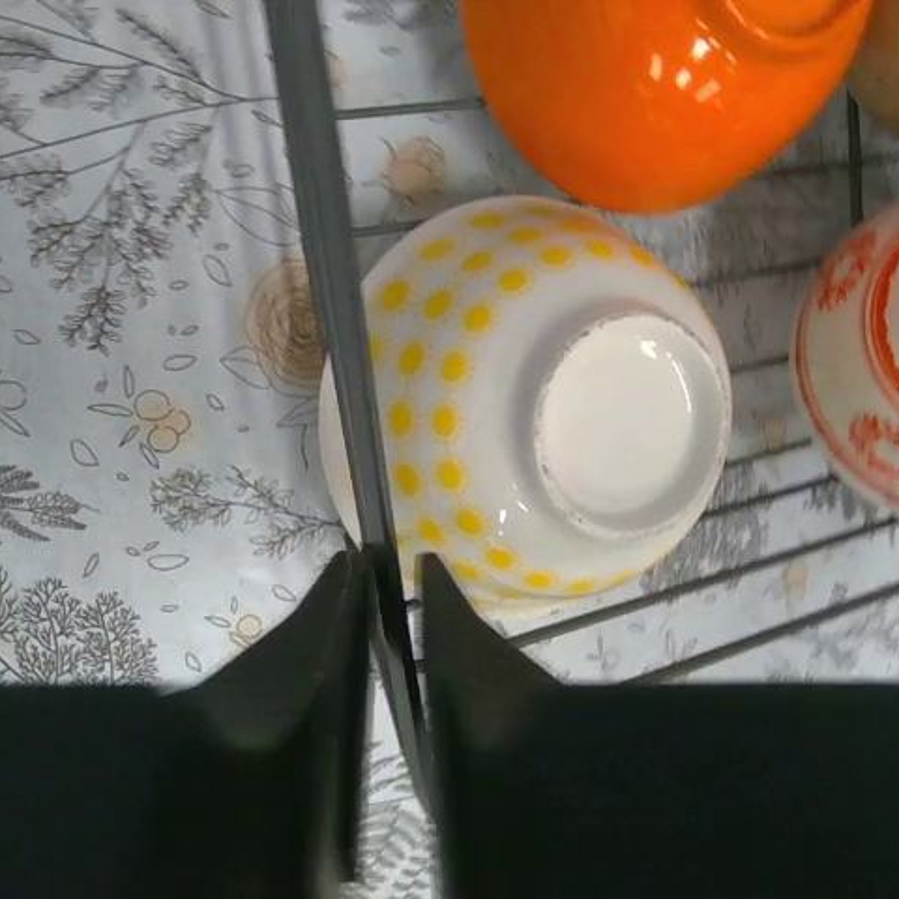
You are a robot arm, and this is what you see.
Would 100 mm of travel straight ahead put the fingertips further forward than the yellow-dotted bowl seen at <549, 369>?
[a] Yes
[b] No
a
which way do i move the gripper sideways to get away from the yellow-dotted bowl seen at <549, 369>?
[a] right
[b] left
b
